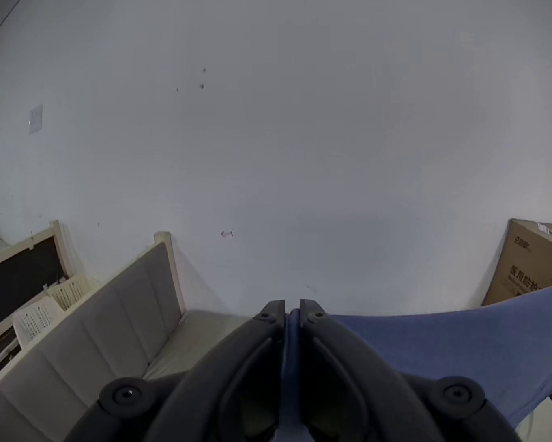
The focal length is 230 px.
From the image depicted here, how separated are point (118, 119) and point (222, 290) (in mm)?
872

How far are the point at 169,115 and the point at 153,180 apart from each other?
0.262 m

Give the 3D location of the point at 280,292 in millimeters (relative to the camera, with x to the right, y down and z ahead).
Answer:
(16, 292, 922)

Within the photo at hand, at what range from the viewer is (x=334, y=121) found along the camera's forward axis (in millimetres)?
689

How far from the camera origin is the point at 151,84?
72.1cm

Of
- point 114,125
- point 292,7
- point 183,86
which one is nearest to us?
point 292,7

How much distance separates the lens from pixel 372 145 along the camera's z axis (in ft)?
2.280

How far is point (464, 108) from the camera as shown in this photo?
22.99 inches

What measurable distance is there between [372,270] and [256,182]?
21.74 inches

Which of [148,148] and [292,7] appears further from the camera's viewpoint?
[148,148]

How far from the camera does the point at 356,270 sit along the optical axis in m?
0.848

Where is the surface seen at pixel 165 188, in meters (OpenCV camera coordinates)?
(-0.441, -0.122, 0.848)

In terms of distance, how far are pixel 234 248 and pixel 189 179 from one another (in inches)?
12.34

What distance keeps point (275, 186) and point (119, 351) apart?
75.5 centimetres

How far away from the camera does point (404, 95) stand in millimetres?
619

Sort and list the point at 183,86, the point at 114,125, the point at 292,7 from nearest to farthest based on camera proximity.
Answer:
the point at 292,7 < the point at 183,86 < the point at 114,125

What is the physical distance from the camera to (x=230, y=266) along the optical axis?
913mm

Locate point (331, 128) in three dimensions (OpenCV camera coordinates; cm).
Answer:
(17.9, -30.0, 69.9)

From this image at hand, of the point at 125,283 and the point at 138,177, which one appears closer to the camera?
the point at 125,283

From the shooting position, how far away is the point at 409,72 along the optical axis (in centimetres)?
58.6

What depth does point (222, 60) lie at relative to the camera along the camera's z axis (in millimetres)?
666

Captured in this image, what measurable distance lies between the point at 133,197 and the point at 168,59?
1.924 ft

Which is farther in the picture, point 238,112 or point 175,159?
point 175,159
